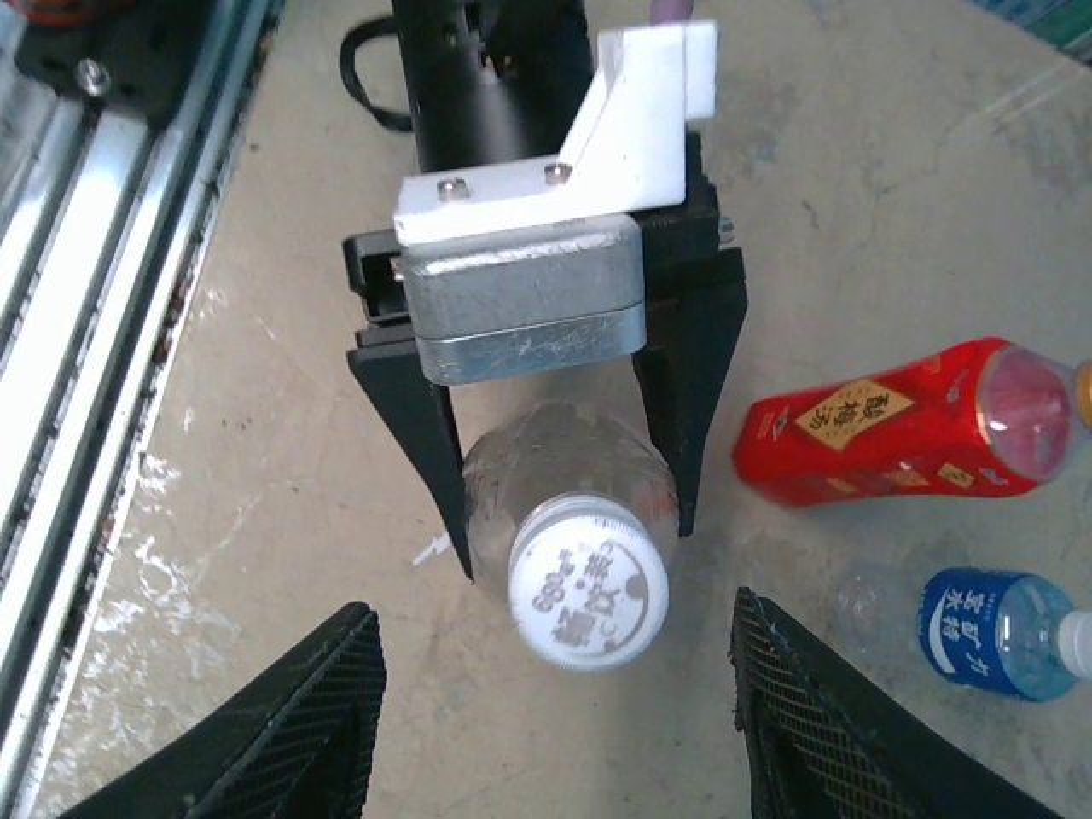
### Judging by the image, how wide do you think the white cap at (586, 570) is in centimetres? Return JSON.
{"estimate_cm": 2.9}

### Depth estimate for the red bottle at (983, 418), please. (in centimetres) Return JSON.
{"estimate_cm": 26.7}

